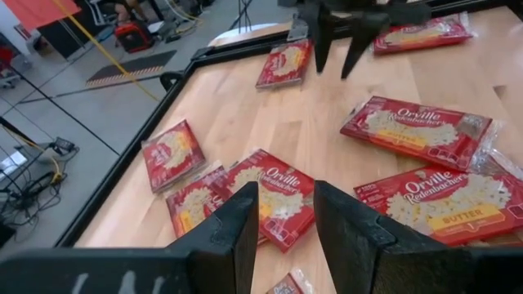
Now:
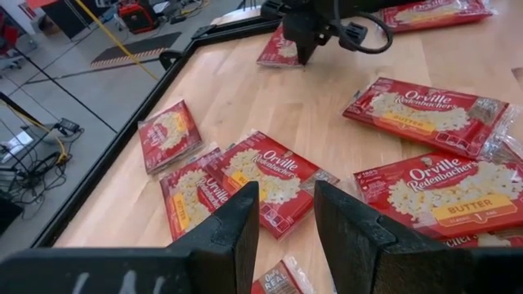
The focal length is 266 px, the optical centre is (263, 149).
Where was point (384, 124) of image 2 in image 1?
[379, 140]
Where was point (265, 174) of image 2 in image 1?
[270, 190]
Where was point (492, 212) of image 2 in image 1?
[483, 221]
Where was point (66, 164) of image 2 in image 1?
[61, 184]
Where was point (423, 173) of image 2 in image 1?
[418, 186]
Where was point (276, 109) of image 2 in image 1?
[276, 127]
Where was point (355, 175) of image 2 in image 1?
[354, 189]
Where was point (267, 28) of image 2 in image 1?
[264, 50]
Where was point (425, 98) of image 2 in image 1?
[416, 115]
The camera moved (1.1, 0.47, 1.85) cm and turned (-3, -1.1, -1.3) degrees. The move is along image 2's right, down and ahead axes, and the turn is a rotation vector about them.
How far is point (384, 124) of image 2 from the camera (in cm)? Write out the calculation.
Same point in image 1: (379, 140)
Lens distortion: small
Without the rotation = (379, 140) rotated by (3, 1.1, 1.3) degrees = (386, 129)
Shift in y = 129 − 124 = 5 px, too small to triangulate
Depth by eye ≈ 33.3 cm
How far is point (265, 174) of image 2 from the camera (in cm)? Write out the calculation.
Same point in image 1: (270, 190)
Lens distortion: small
Without the rotation = (270, 190) rotated by (3, 1.1, 1.3) degrees = (274, 176)
Shift in x = 274 − 265 = 9 px, too small to triangulate
Depth by eye ≈ 33.4 cm
